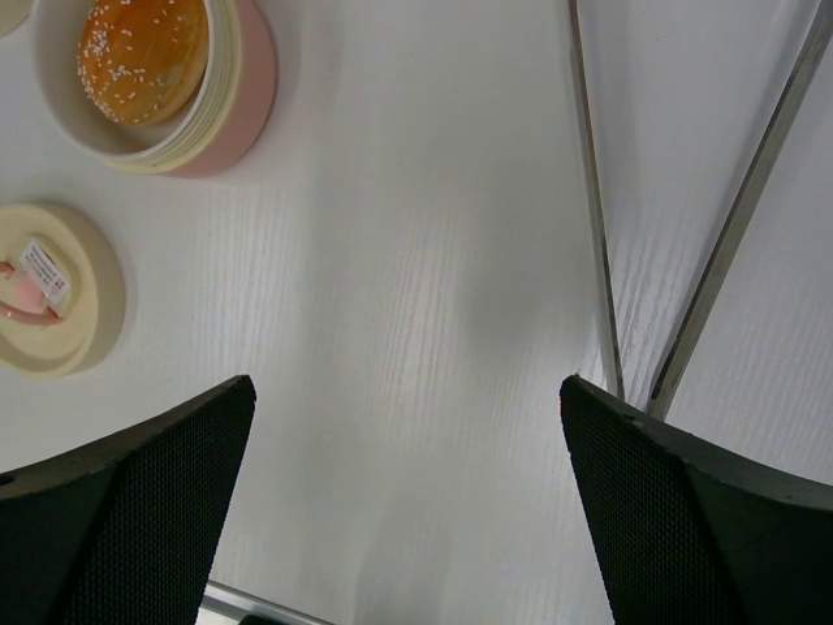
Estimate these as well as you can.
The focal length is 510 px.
**Question:** Going to the round cream lid at [50, 241] and then back again, does the gripper move leftward first, in the camera's view?
**Answer:** yes

**Question:** If a marble started at the round cream lid at [50, 241] and rolled straight toward the left edge of the photo, would it cross the photo's centre line?
**Answer:** no

